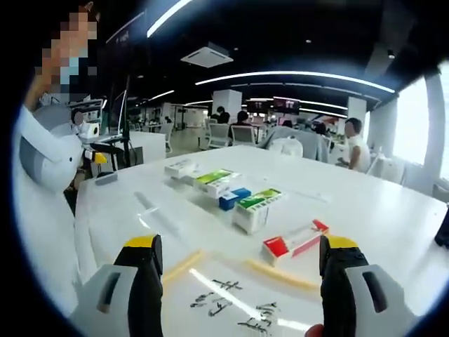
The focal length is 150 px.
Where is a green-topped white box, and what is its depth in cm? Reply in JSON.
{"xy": [250, 215], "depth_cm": 25.7}
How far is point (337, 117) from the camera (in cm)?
427.2
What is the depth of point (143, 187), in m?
0.410
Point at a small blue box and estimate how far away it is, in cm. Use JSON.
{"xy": [226, 201], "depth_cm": 33.8}
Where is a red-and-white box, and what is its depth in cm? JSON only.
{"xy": [298, 240], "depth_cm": 22.4}
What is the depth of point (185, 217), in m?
0.301
